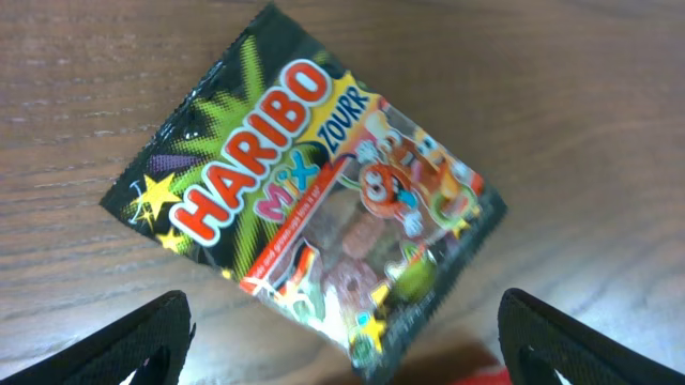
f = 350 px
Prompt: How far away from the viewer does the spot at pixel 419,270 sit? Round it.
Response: Looking through the camera, the spot at pixel 419,270 is about 7 inches away.

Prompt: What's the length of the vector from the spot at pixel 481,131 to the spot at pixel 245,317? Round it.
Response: The Euclidean distance from the spot at pixel 481,131 to the spot at pixel 245,317 measures 6 inches.

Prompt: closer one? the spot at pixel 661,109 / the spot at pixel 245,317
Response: Between the spot at pixel 661,109 and the spot at pixel 245,317, the one closer to the camera is the spot at pixel 245,317.

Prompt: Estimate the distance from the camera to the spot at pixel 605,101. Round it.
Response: The camera sees the spot at pixel 605,101 at a depth of 9 inches.

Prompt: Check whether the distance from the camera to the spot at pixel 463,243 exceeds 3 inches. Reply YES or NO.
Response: YES

